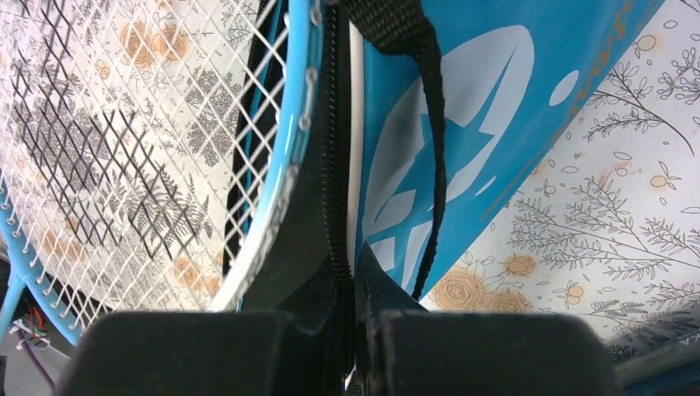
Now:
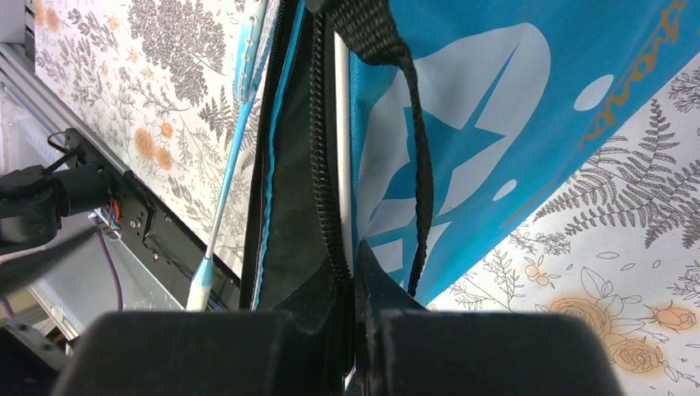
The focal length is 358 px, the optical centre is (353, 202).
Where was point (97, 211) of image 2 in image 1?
[19, 323]
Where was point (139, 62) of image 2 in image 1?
[28, 166]
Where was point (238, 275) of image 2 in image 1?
hidden
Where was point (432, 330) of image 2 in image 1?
on the gripper
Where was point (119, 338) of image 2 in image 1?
on the gripper
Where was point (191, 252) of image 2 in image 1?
hidden
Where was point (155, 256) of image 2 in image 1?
hidden
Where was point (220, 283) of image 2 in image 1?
hidden
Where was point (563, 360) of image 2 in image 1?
on the gripper
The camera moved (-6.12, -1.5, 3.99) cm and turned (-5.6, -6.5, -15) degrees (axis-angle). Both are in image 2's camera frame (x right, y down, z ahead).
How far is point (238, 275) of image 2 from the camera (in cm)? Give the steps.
Match in image 1: hidden, so can't triangulate
Depth by eye ≈ 43.8 cm
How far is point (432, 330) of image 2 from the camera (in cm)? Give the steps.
Match in image 1: it moves with the camera, so can't triangulate
Depth by eye ≈ 3.2 cm
